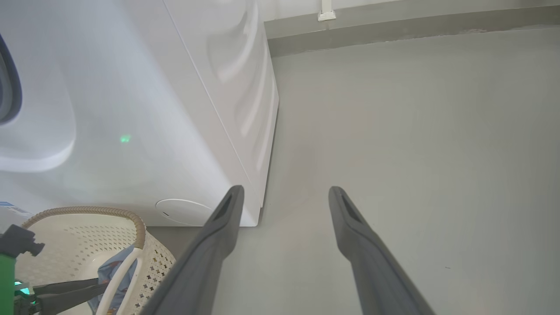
[INFO] distance the surface at [45, 54] to the surface at [316, 58] (inches): 33.0
[INFO] camera range to the surface at [180, 78] (inches): 7.9
[INFO] straight-line distance the surface at [113, 51] to the surface at [196, 268] (inches): 7.2
[INFO] the surface at [316, 58] depth (inches): 33.3
[INFO] the surface at [349, 288] / the surface at [366, 25] distance (inches): 35.5
[INFO] the surface at [366, 25] z-depth (inches): 31.4
[INFO] closest to lens, the surface at [196, 268] or the surface at [113, 51]: surface at [196, 268]
